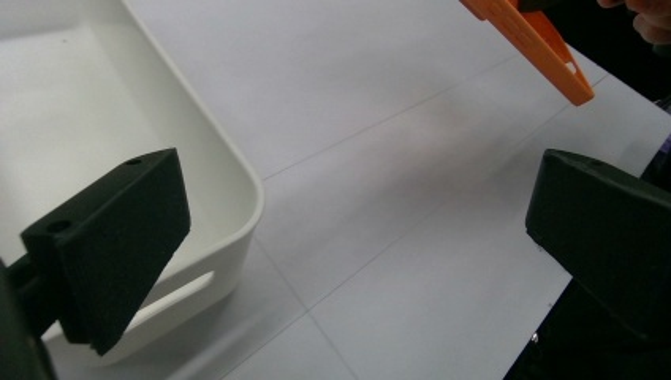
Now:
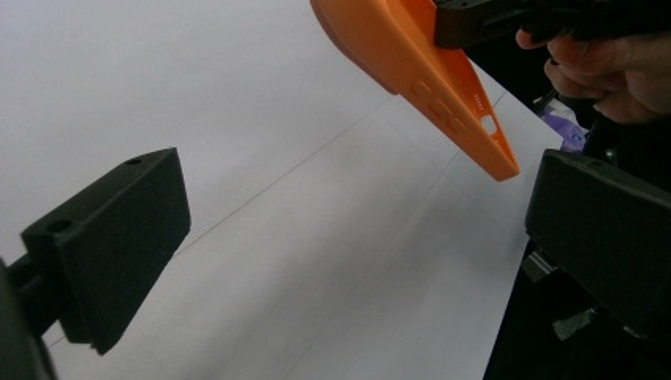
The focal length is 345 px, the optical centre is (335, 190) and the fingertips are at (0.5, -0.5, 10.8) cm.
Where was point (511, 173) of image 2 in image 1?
[587, 97]
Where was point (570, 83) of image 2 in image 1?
[658, 31]
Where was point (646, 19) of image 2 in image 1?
out of view
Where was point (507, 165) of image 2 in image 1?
[581, 90]
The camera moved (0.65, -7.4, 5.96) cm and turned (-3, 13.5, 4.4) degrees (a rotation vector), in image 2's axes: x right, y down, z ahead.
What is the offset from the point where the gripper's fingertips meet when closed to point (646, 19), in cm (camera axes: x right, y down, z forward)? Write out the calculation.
In image 1: out of view, so can't triangulate
Estimated depth ≈ 15.6 cm
Right of the camera ≈ 14.2 cm
Down from the camera ≈ -7.8 cm
From the fingertips = (right, down, depth) - fingertips = (14.2, -7.8, 15.6) - (0.5, -0.5, 10.8) = (13.7, -7.3, 4.8) cm
If I closed now, would that point be between the fingertips? no
